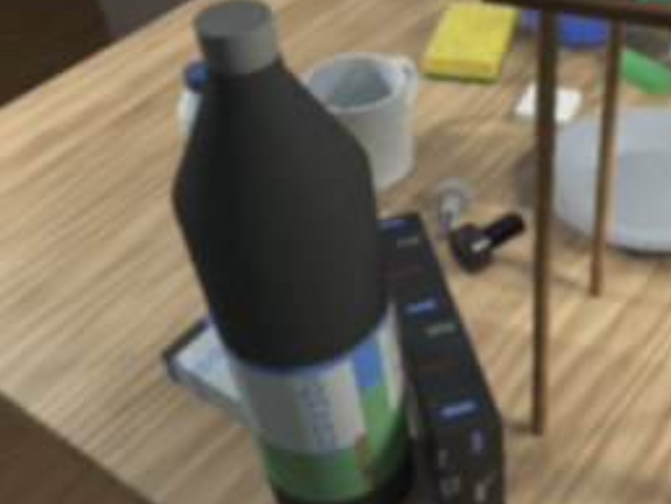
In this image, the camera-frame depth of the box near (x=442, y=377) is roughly 0.487 m.
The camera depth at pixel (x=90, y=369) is 0.659 m.
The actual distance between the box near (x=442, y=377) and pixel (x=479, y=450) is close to 0.044 m.
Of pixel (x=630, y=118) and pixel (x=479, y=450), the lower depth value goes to pixel (x=479, y=450).
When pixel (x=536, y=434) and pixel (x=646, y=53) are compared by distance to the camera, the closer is pixel (x=536, y=434).
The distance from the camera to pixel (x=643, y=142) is 0.748 m.
